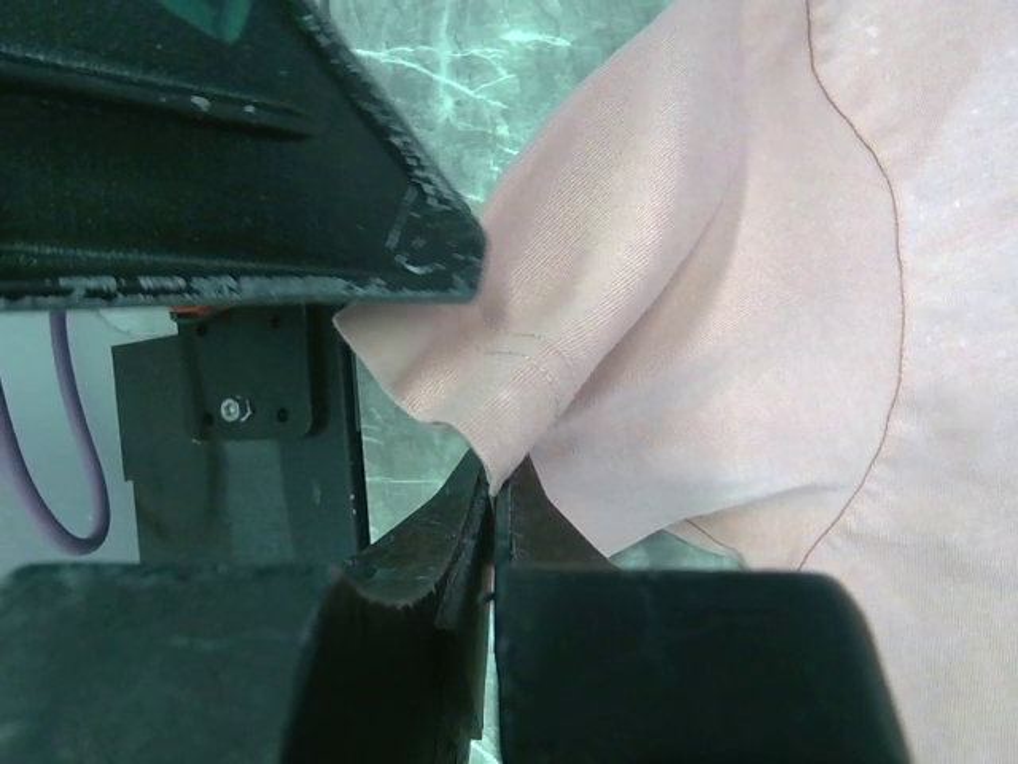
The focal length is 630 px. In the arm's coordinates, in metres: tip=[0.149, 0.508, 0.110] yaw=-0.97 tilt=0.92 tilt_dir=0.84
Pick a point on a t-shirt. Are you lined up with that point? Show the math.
T-shirt: pixel (764, 319)
Where the gripper would land if lowered straight down: (552, 439)
Gap right in the image ≈ 0.063 m
Gap up in the image ≈ 0.037 m
Image right, in the arm's axes = (cos(yaw), sin(yaw)) = (cos(-0.97), sin(-0.97)) = (0.565, -0.825)
Image up, in the arm's axes = (-sin(yaw), cos(yaw)) = (0.825, 0.565)
Move = gap right × image right + gap up × image up = 0.063 × (0.565, -0.825) + 0.037 × (0.825, 0.565) = (0.066, -0.031) m
New position = tip + move = (0.149, 0.508) + (0.066, -0.031) = (0.215, 0.477) m
Distance to move = √(0.066² + (-0.031)²) = 0.073 m
Lined up (within 0.02 m)? 0.073 ≥ 0.02, so no
